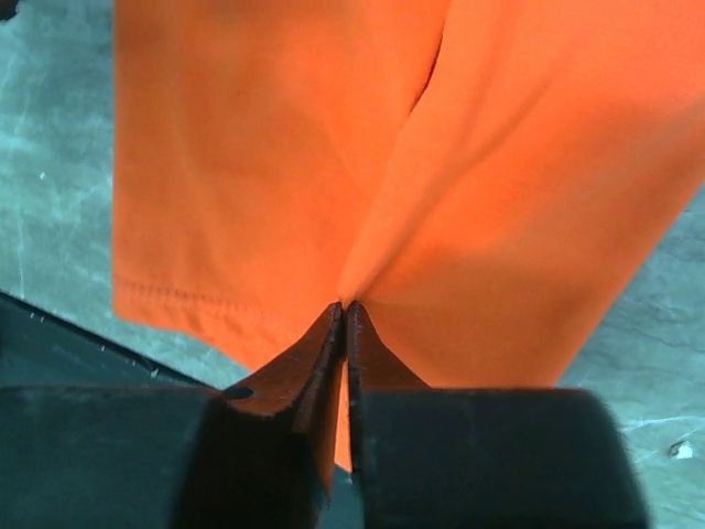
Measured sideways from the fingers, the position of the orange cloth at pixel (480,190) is 4.3 cm right.
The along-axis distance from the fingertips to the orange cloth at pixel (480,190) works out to 2.5 cm.
